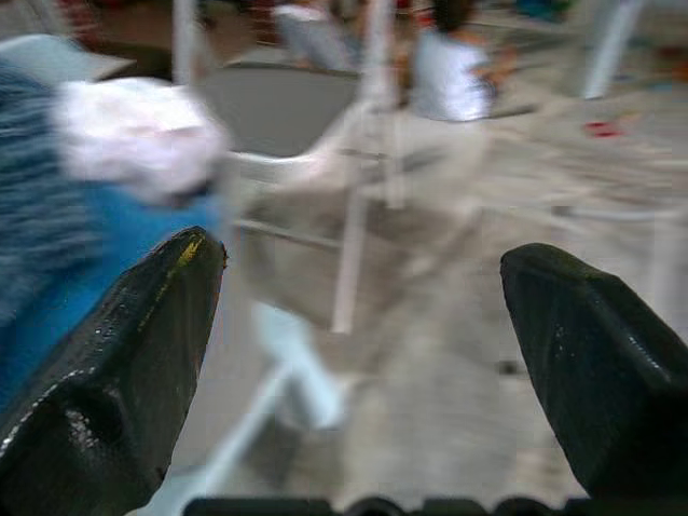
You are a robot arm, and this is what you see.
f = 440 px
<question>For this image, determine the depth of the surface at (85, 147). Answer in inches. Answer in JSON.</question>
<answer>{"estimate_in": 12.8}</answer>
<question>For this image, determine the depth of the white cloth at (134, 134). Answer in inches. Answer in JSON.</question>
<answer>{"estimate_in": 13.8}</answer>
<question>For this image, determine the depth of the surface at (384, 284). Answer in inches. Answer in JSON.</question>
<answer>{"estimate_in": 40.5}</answer>
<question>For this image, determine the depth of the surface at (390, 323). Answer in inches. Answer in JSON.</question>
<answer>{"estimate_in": 37.6}</answer>
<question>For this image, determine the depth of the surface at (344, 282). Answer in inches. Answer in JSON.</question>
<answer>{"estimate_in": 35.6}</answer>
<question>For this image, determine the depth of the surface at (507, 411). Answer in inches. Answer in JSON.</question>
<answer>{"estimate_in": 32.1}</answer>
